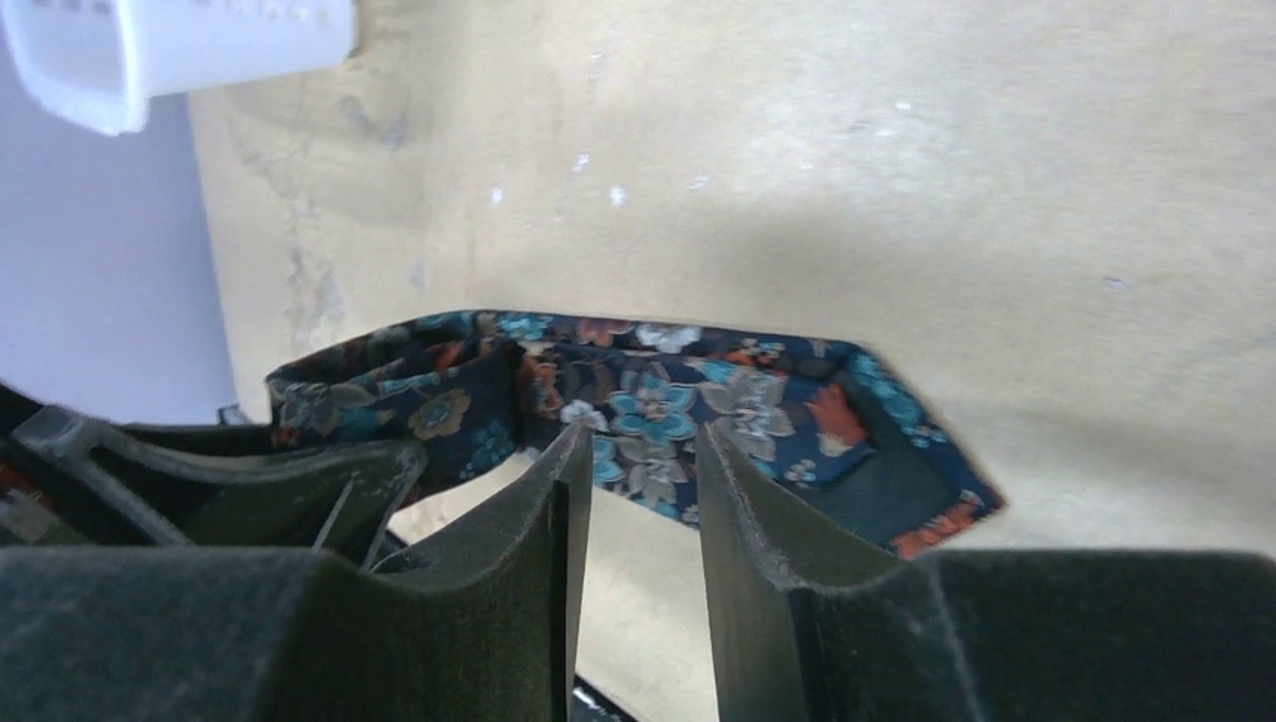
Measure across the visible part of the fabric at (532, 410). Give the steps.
Actual size ≈ 22.6 cm
Endpoints: (266, 382), (965, 458)
Apparent size = √((965 − 266)² + (458 − 382)²) = 703 px
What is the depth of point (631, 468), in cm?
25.1
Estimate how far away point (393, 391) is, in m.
0.232
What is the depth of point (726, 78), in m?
0.196
